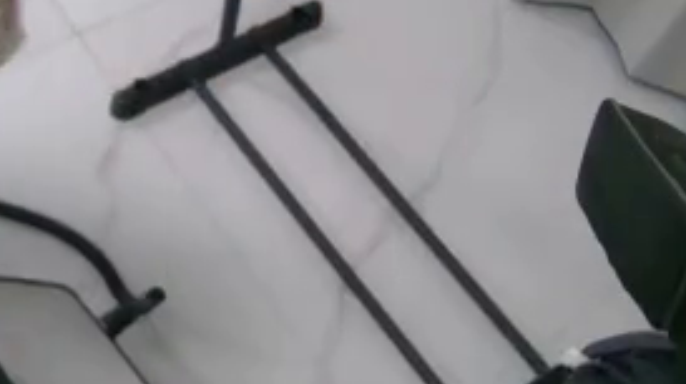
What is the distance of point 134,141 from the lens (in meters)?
1.201

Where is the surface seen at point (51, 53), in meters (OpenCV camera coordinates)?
(-0.470, -0.222, 1.233)

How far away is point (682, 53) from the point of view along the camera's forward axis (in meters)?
1.403

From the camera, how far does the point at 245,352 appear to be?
1100mm

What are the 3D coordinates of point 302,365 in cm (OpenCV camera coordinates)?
(-6.0, 23.4, 111.3)

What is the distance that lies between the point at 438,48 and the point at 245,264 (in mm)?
545

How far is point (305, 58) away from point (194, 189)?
319 mm

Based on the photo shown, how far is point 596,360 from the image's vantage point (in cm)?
71.9

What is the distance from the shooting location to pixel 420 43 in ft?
4.704

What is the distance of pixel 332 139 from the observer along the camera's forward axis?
129.2cm

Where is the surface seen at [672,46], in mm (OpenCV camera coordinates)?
(533, -243, 1402)

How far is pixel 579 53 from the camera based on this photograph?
1497 mm

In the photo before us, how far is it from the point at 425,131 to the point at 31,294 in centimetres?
73.2

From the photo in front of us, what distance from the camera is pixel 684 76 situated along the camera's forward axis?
1435 millimetres

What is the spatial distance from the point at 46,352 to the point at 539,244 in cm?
78.4

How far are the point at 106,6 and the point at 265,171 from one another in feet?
1.328

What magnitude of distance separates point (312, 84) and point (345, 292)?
36.4cm

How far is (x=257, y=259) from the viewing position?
116.5 cm
